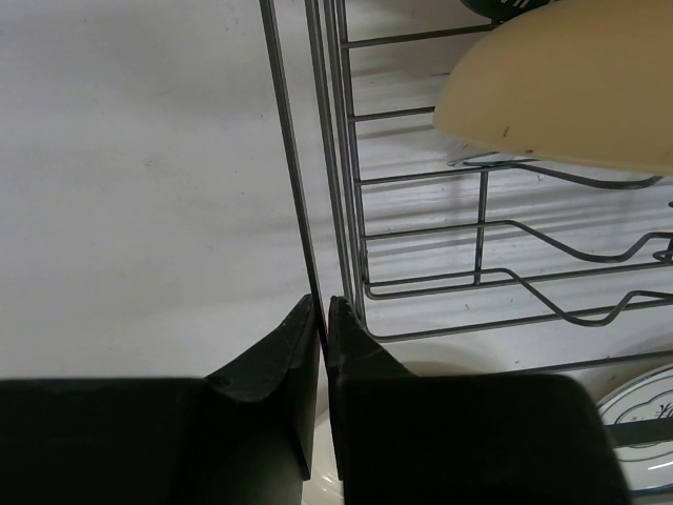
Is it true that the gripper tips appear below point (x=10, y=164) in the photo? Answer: Yes
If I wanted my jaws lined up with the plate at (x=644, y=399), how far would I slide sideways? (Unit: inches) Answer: Right: 9.8in
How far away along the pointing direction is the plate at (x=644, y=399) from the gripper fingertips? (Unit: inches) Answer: 1.4in
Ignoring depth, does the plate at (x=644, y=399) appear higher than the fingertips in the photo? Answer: No
